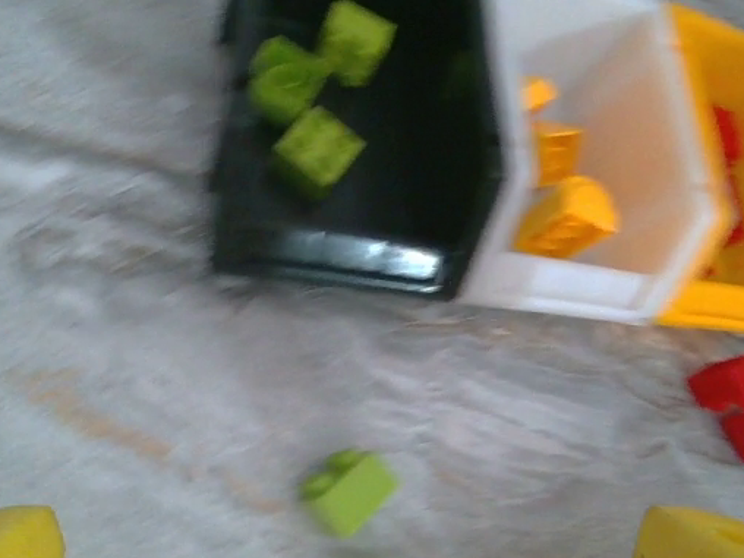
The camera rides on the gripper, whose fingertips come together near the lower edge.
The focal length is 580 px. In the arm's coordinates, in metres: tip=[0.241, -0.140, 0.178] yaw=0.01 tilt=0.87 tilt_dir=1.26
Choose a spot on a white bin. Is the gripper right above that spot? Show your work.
White bin: at (577, 30)
Spot straight below the gripper: (208, 539)
Offset right in the image ≈ 0.180 m
Offset up in the image ≈ 0.278 m
Image right, in the arm's axes = (cos(yaw), sin(yaw)) = (cos(0.01), sin(0.01)) = (1.000, 0.010)
Image up, in the arm's axes = (-sin(yaw), cos(yaw)) = (-0.010, 1.000)
Move = offset right · image right + offset up · image up = 0.180 · (1.000, 0.010) + 0.278 · (-0.010, 1.000) = (0.177, 0.280) m
Goal = tip + move = (0.241, -0.140) + (0.177, 0.280) = (0.418, 0.140) m
Distance to move = √(0.177² + 0.280²) = 0.331 m
Lined up (within 0.02 m)? 0.331 ≥ 0.02, so no
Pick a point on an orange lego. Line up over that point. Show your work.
Orange lego: at (574, 216)
Spot straight below the gripper: (208, 539)
Offset right in the image ≈ 0.168 m
Offset up in the image ≈ 0.158 m
Image right, in the arm's axes = (cos(yaw), sin(yaw)) = (cos(0.01), sin(0.01)) = (1.000, 0.010)
Image up, in the arm's axes = (-sin(yaw), cos(yaw)) = (-0.010, 1.000)
Move = offset right · image right + offset up · image up = 0.168 · (1.000, 0.010) + 0.158 · (-0.010, 1.000) = (0.166, 0.160) m
Goal = tip + move = (0.241, -0.140) + (0.166, 0.160) = (0.407, 0.020) m
Distance to move = √(0.166² + 0.160²) = 0.231 m
Already lined up (within 0.02 m)? 0.231 ≥ 0.02, so no
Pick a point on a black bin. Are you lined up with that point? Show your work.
Black bin: at (399, 182)
Spot straight below the gripper: (208, 539)
Offset right in the image ≈ 0.088 m
Offset up in the image ≈ 0.186 m
Image right, in the arm's axes = (cos(yaw), sin(yaw)) = (cos(0.01), sin(0.01)) = (1.000, 0.010)
Image up, in the arm's axes = (-sin(yaw), cos(yaw)) = (-0.010, 1.000)
Move = offset right · image right + offset up · image up = 0.088 · (1.000, 0.010) + 0.186 · (-0.010, 1.000) = (0.086, 0.187) m
Goal = tip + move = (0.241, -0.140) + (0.086, 0.187) = (0.327, 0.047) m
Distance to move = √(0.086² + 0.187²) = 0.206 m
Lined up (within 0.02 m)? 0.206 ≥ 0.02, so no
